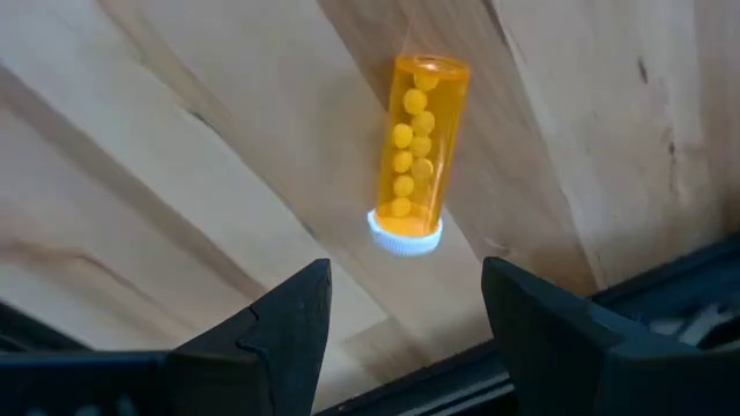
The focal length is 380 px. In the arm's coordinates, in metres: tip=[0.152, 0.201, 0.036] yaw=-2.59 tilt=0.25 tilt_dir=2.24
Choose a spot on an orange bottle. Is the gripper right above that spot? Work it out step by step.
Orange bottle: at (413, 155)
Going straight down, the gripper lands at: (403, 205)
Offset right in the picture ≈ 0.002 m
Offset up in the picture ≈ 0.017 m
Picture right, in the arm's axes = (cos(yaw), sin(yaw)) = (cos(-2.59), sin(-2.59)) = (-0.852, -0.524)
Picture up, in the arm's axes = (-sin(yaw), cos(yaw)) = (0.524, -0.852)
Move = offset right · picture right + offset up · picture up = 0.002 · (-0.852, -0.524) + 0.017 · (0.524, -0.852) = (0.007, -0.016) m
New position = tip + move = (0.152, 0.201) + (0.007, -0.016) = (0.159, 0.185) m
Length of the move = √(0.007² + (-0.016)²) = 0.017 m
Lined up (within 0.02 m)? 0.017 < 0.02, so yes
